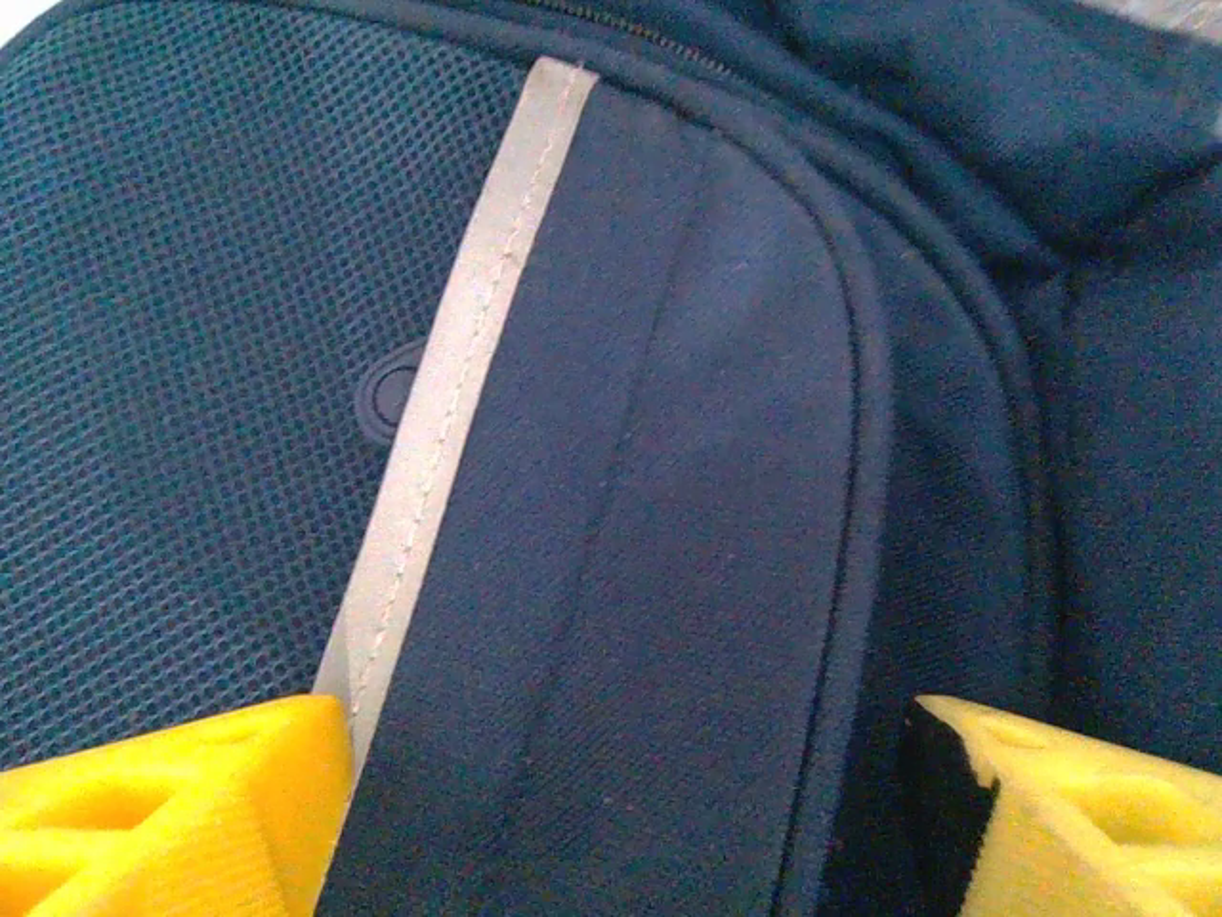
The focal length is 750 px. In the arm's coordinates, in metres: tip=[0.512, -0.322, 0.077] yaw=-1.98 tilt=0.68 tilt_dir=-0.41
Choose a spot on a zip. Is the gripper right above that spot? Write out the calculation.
Zip: pixel (659, 42)
Going straight down, the gripper lands at: (611, 738)
Offset right in the image ≈ 0.008 m
Offset up in the image ≈ 0.099 m
Image right, in the arm's axes = (cos(yaw), sin(yaw)) = (cos(-1.98), sin(-1.98)) = (-0.398, -0.917)
Image up, in the arm's axes = (-sin(yaw), cos(yaw)) = (0.917, -0.398)
Move = offset right * image right + offset up * image up = 0.008 * (-0.398, -0.917) + 0.099 * (0.917, -0.398) = (0.088, -0.047) m
New position = tip + move = (0.512, -0.322) + (0.088, -0.047) = (0.600, -0.369) m
Distance to move = sqrt(0.088^2 + (-0.047)^2) = 0.100 m
Lined up (within 0.02 m)? 0.100 >= 0.02, so no
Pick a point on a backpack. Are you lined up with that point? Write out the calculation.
Backpack: pixel (732, 363)
Going straight down, the gripper lands at: (611, 738)
Offset right in the image ≈ 0.016 m
Offset up in the image ≈ 0.047 m
Image right, in the arm's axes = (cos(yaw), sin(yaw)) = (cos(-1.98), sin(-1.98)) = (-0.398, -0.917)
Image up, in the arm's axes = (-sin(yaw), cos(yaw)) = (0.917, -0.398)
Move = offset right * image right + offset up * image up = 0.016 * (-0.398, -0.917) + 0.047 * (0.917, -0.398) = (0.037, -0.033) m
New position = tip + move = (0.512, -0.322) + (0.037, -0.033) = (0.549, -0.355) m
Distance to move = sqrt(0.037^2 + (-0.033)^2) = 0.050 m
Lined up (within 0.02 m)? 0.050 >= 0.02, so no
